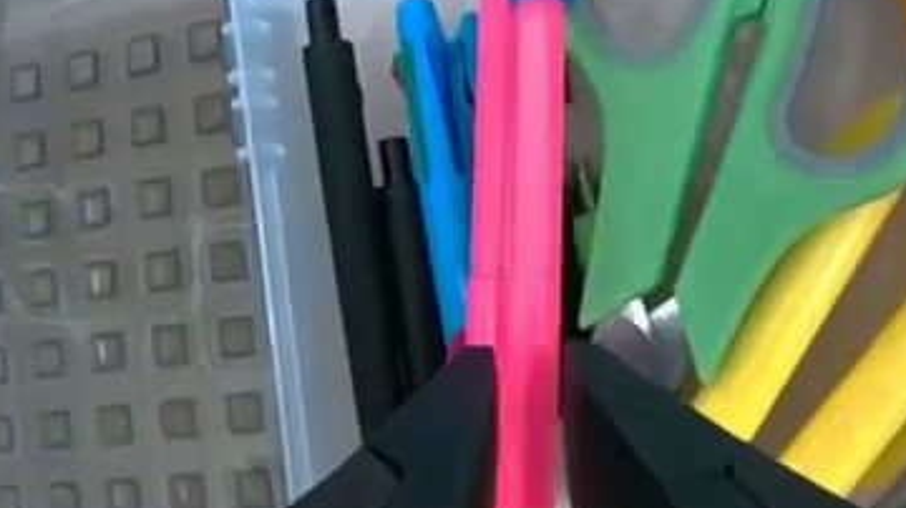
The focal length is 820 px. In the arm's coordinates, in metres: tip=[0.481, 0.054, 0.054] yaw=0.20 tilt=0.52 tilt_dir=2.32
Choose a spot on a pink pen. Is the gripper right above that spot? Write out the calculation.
Pink pen: at (529, 159)
Going straight down, the gripper lands at: (534, 383)
Error right in the picture: about 0.002 m
Error up in the picture: about 0.029 m
Picture right, in the arm's axes = (cos(yaw), sin(yaw)) = (cos(0.20), sin(0.20)) = (0.980, 0.199)
Picture up, in the arm's axes = (-sin(yaw), cos(yaw)) = (-0.199, 0.980)
Move = error right * picture right + error up * picture up = 0.002 * (0.980, 0.199) + 0.029 * (-0.199, 0.980) = (-0.004, 0.029) m
Target = tip + move = (0.481, 0.054) + (-0.004, 0.029) = (0.477, 0.083) m
Distance to move = sqrt((-0.004)^2 + 0.029^2) = 0.029 m
Lined up (within 0.02 m)? 0.029 >= 0.02, so no
